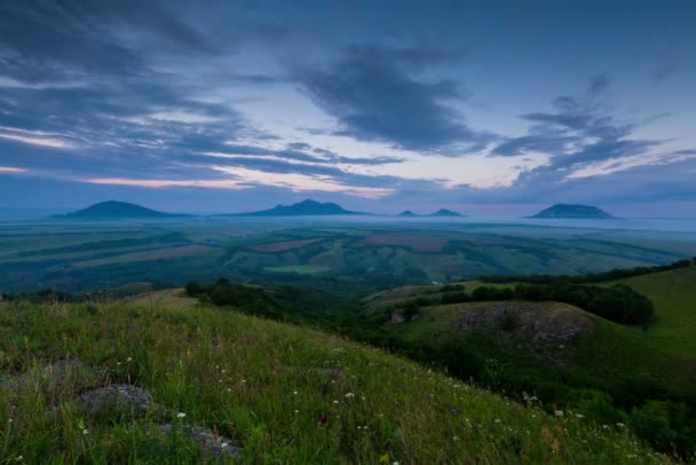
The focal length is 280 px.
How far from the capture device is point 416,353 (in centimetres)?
2986

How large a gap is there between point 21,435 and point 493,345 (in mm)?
55524

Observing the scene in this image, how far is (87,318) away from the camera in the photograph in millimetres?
8000

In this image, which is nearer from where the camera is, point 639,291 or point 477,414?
point 477,414

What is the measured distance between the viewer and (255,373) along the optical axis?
557 centimetres

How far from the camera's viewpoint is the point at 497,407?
19.0 feet

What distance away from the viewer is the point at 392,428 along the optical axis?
4.09 metres

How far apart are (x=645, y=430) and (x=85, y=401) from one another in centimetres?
1248

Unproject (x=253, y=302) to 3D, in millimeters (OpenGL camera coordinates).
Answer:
(-15125, -11275, -45625)

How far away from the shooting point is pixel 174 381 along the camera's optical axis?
4570mm

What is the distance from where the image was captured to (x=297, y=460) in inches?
120

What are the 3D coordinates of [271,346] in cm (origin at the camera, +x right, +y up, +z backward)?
(-210, -315, -787)

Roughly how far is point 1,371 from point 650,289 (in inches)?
4033

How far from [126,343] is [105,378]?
1982 mm

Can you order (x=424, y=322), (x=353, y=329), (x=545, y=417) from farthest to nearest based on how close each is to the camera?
(x=424, y=322), (x=353, y=329), (x=545, y=417)

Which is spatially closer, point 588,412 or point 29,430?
point 29,430

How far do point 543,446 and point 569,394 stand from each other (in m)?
23.0

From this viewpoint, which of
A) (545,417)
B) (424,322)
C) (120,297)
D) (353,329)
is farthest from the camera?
(424,322)

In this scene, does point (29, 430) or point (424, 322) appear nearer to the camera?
point (29, 430)

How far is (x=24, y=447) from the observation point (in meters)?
2.63

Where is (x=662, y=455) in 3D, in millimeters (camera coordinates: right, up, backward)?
(5158, -3654, -4676)

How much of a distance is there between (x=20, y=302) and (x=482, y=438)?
46.6 feet

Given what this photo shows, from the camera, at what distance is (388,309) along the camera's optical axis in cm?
7388
